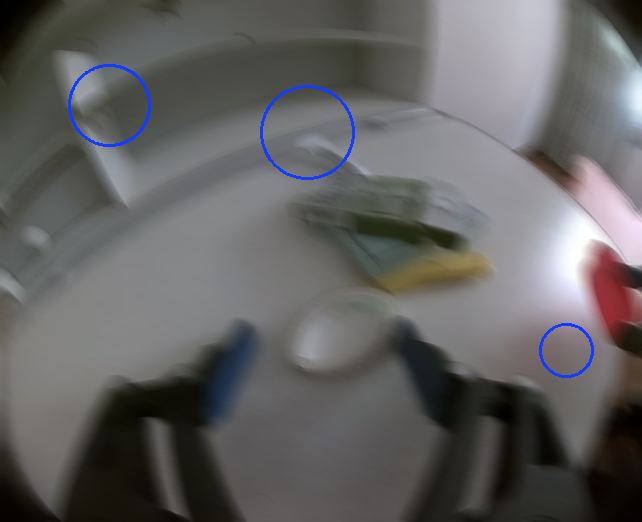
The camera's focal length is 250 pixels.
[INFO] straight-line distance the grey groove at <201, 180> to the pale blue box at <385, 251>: 188 mm
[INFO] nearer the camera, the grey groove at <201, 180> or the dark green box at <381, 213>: The dark green box
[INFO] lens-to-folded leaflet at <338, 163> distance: 203 mm
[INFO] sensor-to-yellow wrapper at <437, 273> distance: 129 mm
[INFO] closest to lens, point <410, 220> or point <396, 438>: Point <396, 438>
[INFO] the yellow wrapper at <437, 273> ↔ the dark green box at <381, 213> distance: 47 mm
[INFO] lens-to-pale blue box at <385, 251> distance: 127 mm
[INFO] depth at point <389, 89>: 382 mm
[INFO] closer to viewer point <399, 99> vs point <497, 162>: Point <497, 162>
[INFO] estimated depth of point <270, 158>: 228 mm
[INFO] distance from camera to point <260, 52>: 276 mm
